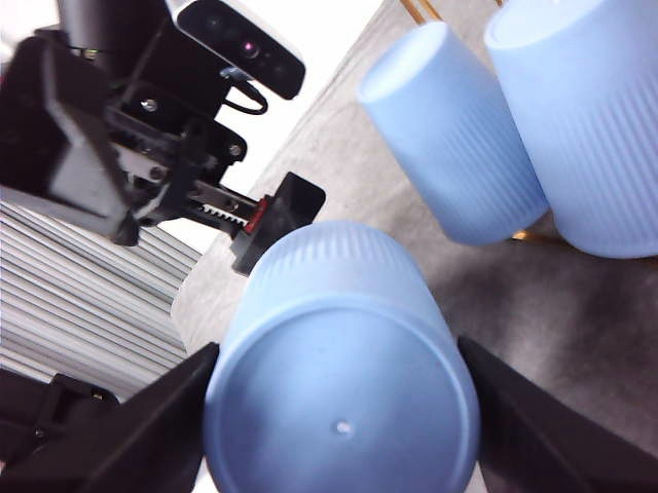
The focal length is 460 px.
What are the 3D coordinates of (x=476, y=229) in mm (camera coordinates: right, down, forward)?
(81, -9, 268)

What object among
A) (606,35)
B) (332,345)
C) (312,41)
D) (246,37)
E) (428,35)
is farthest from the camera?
(312,41)

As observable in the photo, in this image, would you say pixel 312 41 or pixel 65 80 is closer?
pixel 65 80

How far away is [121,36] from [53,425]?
0.910 feet

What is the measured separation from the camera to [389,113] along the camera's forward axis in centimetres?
23.4

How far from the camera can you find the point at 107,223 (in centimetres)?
19.2

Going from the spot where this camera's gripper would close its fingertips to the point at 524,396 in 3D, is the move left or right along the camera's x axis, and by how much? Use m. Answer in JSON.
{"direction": "right", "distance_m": 0.035}

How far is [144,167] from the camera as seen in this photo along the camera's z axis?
0.846 ft

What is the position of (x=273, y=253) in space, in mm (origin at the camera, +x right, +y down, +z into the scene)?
(-19, 2, 136)

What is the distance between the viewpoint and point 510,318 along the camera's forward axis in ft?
0.930

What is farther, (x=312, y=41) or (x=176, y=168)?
(x=312, y=41)

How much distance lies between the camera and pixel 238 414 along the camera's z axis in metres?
0.093

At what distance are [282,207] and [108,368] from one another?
114.5 cm

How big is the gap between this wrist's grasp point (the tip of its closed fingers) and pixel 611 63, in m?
0.135

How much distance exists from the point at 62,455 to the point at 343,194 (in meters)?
0.483

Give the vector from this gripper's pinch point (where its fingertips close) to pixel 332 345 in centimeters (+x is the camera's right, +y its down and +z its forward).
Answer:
(-0.2, -0.9, -3.1)

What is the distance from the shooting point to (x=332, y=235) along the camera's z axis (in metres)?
0.130

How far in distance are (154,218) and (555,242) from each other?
24.5 centimetres

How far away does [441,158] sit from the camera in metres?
0.242

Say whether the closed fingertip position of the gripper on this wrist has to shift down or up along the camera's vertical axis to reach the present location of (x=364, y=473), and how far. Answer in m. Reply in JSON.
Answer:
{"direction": "down", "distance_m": 0.017}

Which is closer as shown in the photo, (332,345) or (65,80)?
(332,345)

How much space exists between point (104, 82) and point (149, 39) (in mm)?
69

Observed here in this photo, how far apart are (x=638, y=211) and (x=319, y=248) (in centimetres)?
14.6

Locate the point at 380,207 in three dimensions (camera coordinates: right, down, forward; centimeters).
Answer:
(4.4, -3.8, 46.7)

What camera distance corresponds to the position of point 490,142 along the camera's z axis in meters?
0.235

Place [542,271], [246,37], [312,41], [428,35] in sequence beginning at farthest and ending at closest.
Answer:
[312,41]
[542,271]
[246,37]
[428,35]

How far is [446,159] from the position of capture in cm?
24.2
